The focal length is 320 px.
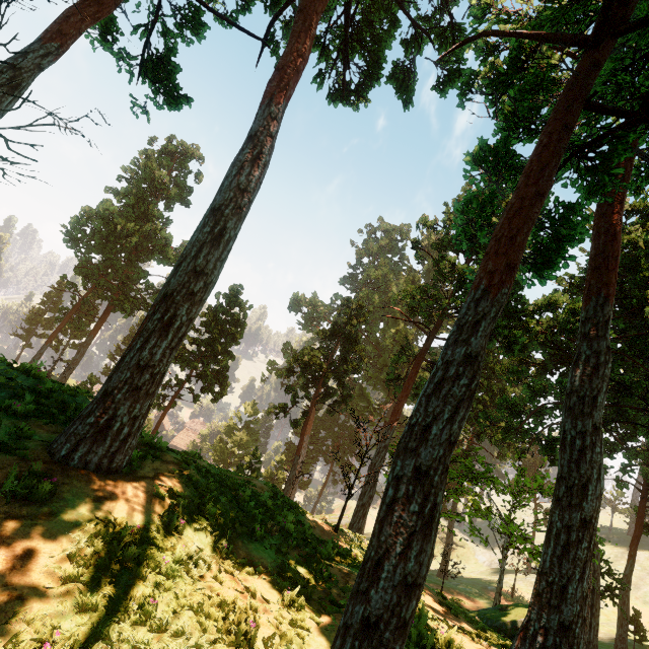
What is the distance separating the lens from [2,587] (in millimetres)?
3828

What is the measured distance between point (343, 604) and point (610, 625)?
166 feet

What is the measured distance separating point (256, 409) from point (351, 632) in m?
55.6

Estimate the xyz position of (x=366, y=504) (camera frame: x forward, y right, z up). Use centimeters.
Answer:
(2283, 296, -1266)

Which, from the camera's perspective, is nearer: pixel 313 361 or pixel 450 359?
pixel 450 359

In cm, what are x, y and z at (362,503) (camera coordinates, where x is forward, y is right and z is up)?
(2289, 268, -1263)

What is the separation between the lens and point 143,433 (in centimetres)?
996

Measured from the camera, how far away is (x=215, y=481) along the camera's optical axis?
9953 millimetres

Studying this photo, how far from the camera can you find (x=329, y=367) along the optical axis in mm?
35406

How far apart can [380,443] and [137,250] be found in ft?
132

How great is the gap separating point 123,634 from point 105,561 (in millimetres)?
1068

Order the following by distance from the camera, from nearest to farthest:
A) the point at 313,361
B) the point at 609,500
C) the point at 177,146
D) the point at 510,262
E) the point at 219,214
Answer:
the point at 510,262, the point at 219,214, the point at 313,361, the point at 177,146, the point at 609,500

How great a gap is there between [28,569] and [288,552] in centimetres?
582

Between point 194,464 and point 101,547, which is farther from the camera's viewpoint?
point 194,464

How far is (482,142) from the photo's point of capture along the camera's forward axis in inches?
267

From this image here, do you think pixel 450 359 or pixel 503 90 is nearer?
pixel 450 359

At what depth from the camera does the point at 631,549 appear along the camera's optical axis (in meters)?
30.5

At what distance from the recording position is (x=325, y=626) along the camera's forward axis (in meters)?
6.03

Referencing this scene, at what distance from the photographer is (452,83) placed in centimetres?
1625

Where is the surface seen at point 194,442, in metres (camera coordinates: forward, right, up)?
(71.19, -28.59, -25.92)

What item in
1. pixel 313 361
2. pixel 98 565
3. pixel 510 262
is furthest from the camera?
pixel 313 361

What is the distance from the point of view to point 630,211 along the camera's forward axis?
1141 inches

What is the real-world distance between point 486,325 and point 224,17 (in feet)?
49.0
